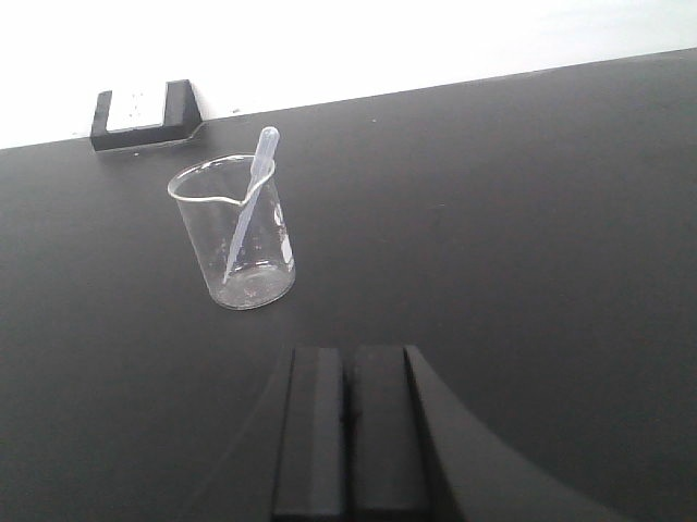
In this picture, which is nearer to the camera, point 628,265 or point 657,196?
point 628,265

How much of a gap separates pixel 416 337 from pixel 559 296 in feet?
0.314

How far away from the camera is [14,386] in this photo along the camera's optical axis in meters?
0.350

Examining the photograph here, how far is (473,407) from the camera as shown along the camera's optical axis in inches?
10.94

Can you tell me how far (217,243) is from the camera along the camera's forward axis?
0.381 m

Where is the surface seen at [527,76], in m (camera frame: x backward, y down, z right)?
(-0.745, -0.230, 0.245)

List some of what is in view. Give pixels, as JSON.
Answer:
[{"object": "clear glass beaker", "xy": [205, 245]}, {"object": "slim clear plastic pipette", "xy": [248, 200]}]

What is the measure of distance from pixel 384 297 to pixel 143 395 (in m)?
0.164

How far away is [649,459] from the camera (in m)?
0.238

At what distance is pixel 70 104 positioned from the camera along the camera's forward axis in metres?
0.877

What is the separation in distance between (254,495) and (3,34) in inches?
38.20

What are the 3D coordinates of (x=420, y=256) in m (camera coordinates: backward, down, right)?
(-0.407, 0.009, 0.054)

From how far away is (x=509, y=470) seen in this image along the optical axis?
2.90 inches

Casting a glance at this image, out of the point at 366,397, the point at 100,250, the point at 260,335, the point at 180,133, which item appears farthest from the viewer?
the point at 180,133

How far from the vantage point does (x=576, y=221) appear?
16.40 inches

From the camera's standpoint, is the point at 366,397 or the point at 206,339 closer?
the point at 366,397

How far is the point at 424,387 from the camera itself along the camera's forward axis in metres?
0.098

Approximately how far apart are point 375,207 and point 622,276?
21.3cm
